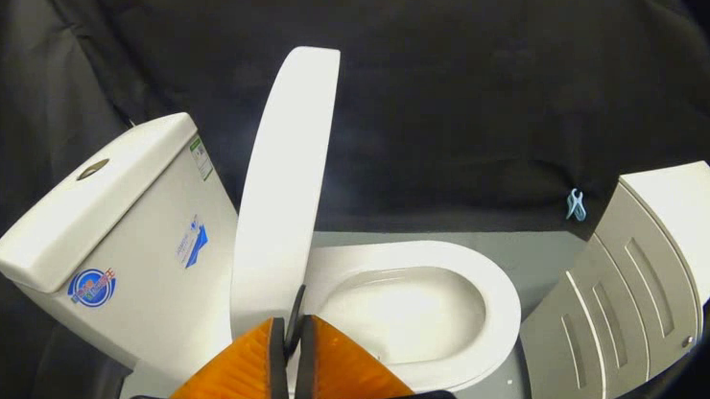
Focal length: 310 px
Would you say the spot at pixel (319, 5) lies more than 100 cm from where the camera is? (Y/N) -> N
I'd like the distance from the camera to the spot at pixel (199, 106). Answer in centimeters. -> 100.8 cm
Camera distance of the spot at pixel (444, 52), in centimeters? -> 85.2 cm
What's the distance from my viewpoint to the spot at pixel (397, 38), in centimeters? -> 82.5 cm
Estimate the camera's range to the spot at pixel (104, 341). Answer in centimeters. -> 23.4 cm
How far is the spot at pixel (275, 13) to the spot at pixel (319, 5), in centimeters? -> 13.9 cm
